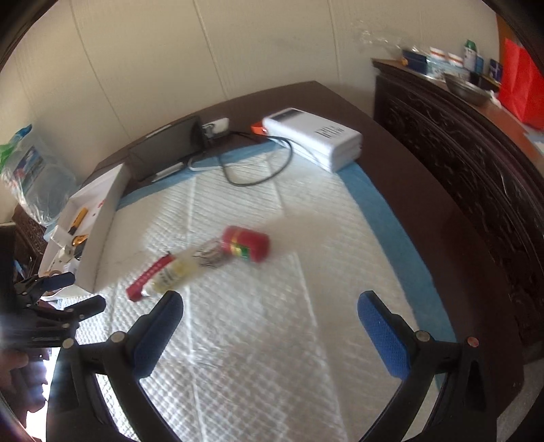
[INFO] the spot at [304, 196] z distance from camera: 0.242 m
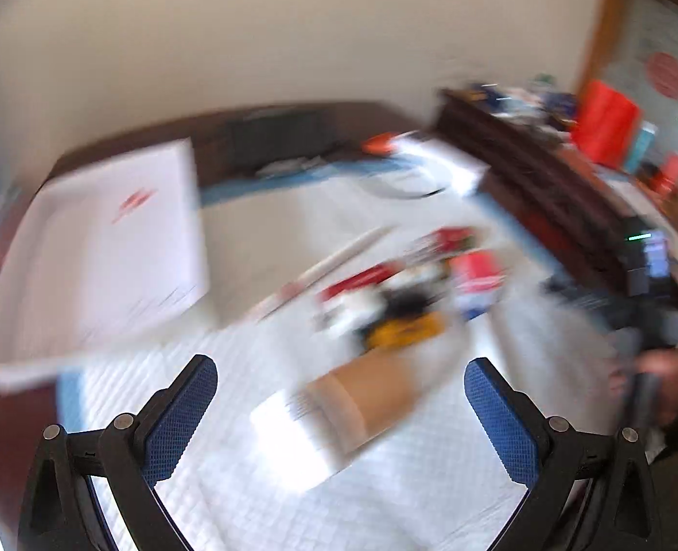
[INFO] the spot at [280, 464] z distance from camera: 0.161 m
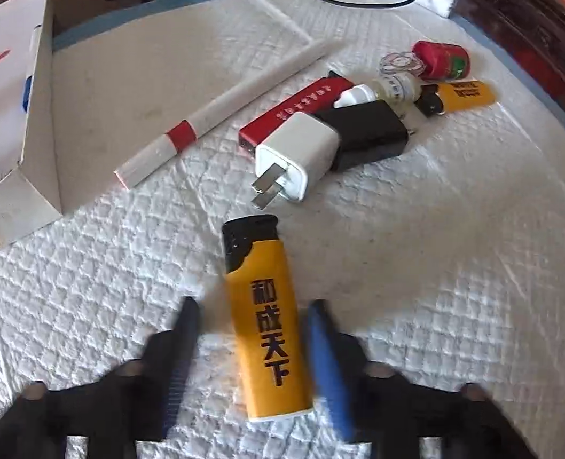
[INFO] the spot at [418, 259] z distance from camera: 0.142 m
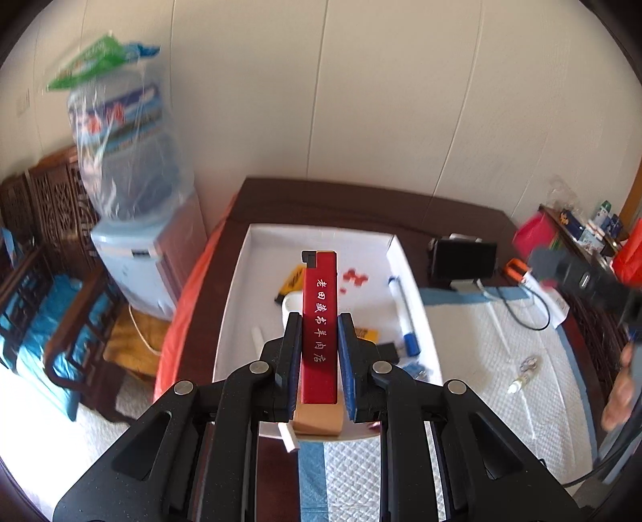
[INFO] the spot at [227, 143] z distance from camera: 0.567 m
